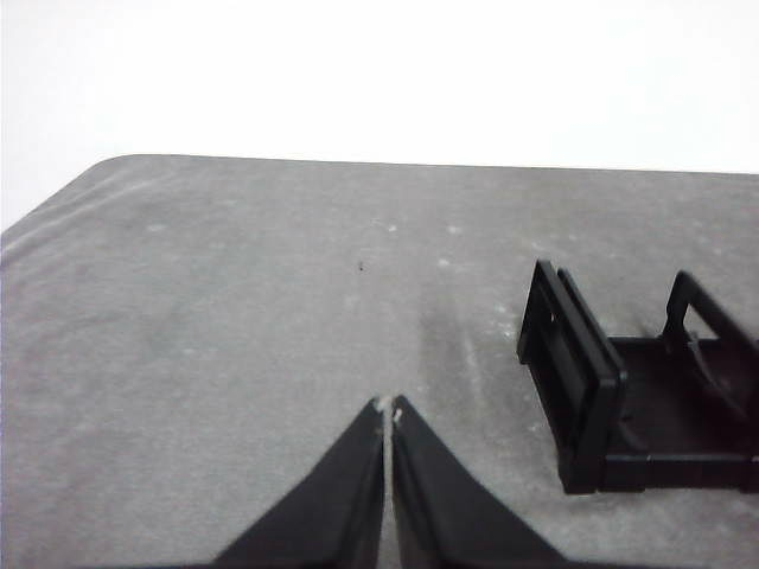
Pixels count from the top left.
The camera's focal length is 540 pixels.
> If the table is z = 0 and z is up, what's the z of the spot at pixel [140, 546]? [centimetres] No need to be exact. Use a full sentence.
The spot at pixel [140, 546] is 0 cm above the table.
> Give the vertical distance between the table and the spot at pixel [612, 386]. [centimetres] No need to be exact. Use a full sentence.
The spot at pixel [612, 386] is 7 cm above the table.
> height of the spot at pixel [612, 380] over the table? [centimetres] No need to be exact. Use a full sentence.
The spot at pixel [612, 380] is 8 cm above the table.
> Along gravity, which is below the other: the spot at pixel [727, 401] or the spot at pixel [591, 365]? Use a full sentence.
Of the spot at pixel [727, 401] and the spot at pixel [591, 365], the spot at pixel [727, 401] is lower.
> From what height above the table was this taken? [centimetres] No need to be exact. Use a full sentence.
The lens's height over the table is 24 cm.
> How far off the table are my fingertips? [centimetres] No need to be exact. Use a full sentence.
The tool tip's height over the table is 15 cm.
